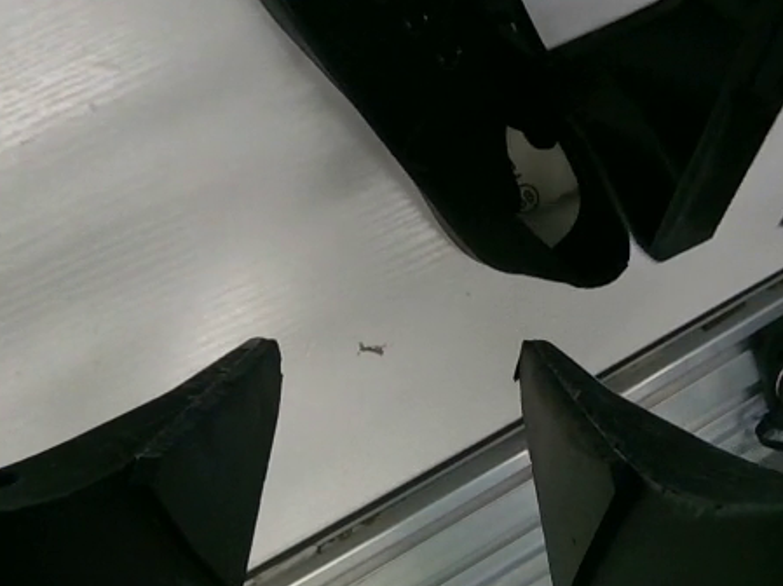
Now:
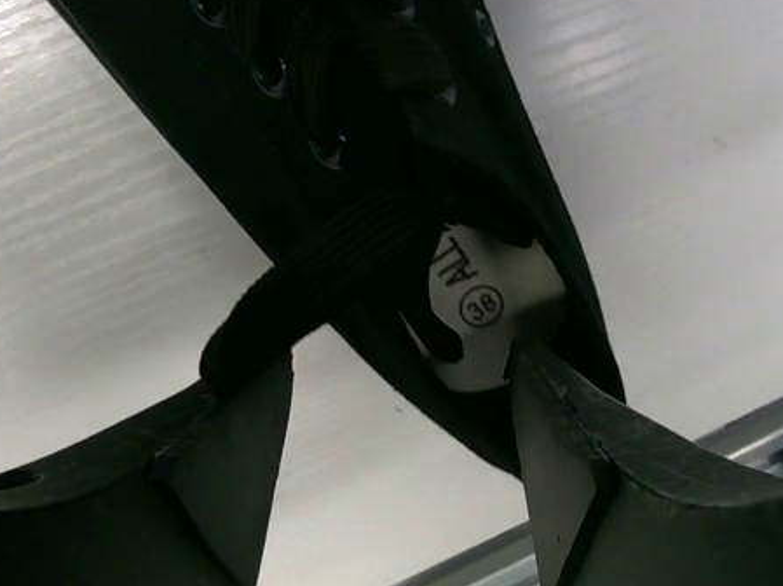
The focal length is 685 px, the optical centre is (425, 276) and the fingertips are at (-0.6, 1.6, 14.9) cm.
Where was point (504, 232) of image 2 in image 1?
[538, 138]
